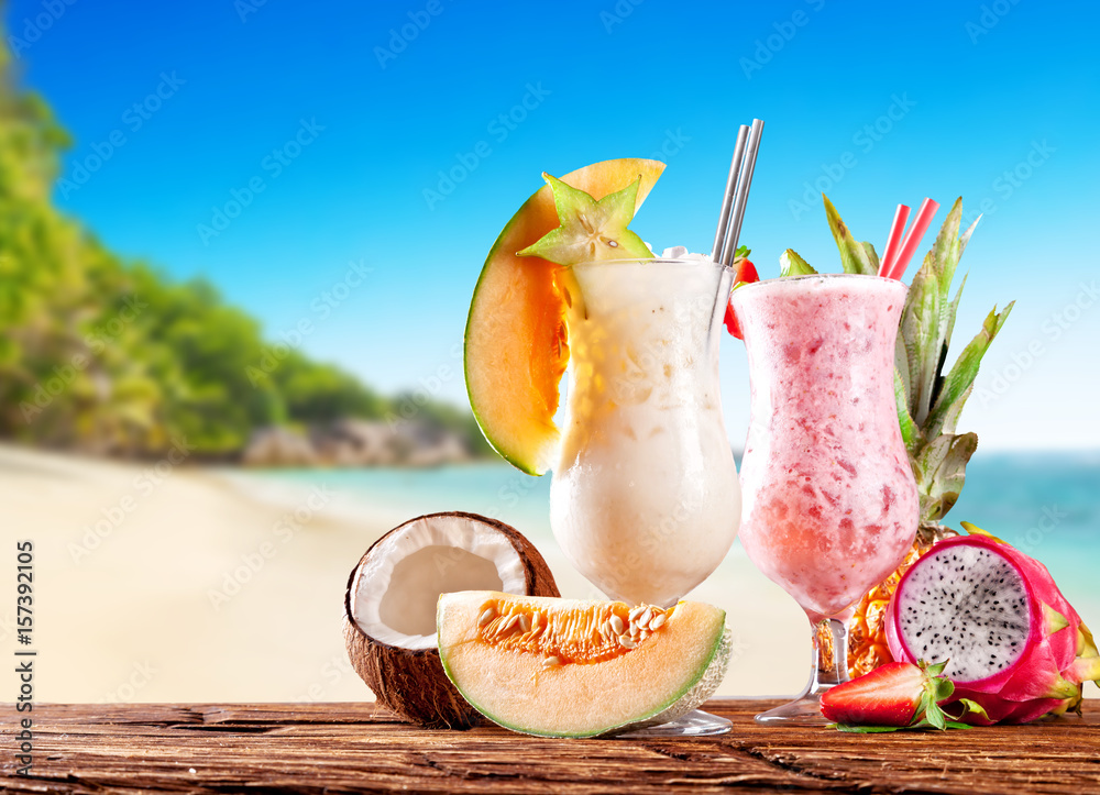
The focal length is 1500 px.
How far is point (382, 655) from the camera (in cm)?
65.6
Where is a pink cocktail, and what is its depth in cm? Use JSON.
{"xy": [824, 453], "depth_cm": 70.1}
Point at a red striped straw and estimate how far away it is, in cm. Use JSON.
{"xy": [912, 239], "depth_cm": 76.2}
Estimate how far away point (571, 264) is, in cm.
68.7
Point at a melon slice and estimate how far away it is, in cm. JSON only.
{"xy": [530, 321], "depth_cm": 71.2}
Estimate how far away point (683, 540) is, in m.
0.670
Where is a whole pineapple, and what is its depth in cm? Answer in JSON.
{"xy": [921, 409], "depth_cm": 78.5}
